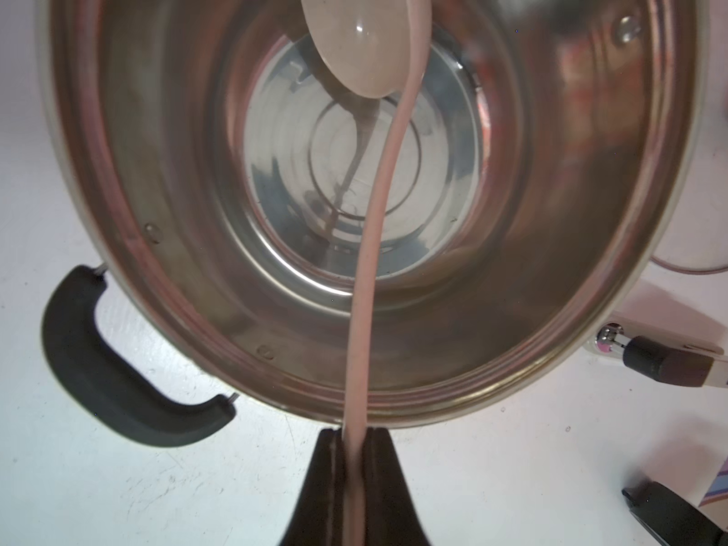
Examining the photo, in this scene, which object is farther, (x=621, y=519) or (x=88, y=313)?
(x=621, y=519)

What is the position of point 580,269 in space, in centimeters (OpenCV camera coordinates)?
(11.5, -0.2, 16.3)

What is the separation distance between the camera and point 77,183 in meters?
0.122

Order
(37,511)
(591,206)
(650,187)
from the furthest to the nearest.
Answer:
(37,511) > (591,206) > (650,187)

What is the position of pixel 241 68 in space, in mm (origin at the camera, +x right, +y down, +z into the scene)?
(-82, -128, 205)

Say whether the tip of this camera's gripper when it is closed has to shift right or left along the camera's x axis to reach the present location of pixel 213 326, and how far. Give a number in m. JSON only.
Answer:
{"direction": "left", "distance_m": 0.073}

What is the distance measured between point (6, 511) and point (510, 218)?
47.0 centimetres

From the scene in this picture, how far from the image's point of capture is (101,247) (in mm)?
124

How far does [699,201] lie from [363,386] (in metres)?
0.369

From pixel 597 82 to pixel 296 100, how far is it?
184 mm

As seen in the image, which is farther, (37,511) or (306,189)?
(37,511)

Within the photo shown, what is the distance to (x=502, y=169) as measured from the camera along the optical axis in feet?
0.748

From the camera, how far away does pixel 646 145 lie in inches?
5.78

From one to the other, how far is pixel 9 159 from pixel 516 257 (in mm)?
353

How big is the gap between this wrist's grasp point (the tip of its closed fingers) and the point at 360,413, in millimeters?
16

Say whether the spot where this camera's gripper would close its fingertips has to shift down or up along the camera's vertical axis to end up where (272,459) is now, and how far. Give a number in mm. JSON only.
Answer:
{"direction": "down", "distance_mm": 109}

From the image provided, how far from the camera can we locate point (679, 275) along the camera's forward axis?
0.956 feet

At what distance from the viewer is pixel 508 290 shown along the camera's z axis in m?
0.193

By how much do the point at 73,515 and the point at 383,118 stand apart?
16.16 inches

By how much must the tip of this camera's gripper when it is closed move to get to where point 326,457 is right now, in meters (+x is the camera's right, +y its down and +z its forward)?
(-0.010, -0.007, -0.018)

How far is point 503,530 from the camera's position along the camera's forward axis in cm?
32.9

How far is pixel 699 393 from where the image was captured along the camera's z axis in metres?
0.324

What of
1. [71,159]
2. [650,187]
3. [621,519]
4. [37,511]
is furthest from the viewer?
[621,519]

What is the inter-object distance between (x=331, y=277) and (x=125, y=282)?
140 mm

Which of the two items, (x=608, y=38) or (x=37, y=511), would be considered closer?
(x=608, y=38)

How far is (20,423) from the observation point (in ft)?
0.808

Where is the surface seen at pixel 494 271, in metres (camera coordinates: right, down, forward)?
(0.091, -0.001, 0.213)
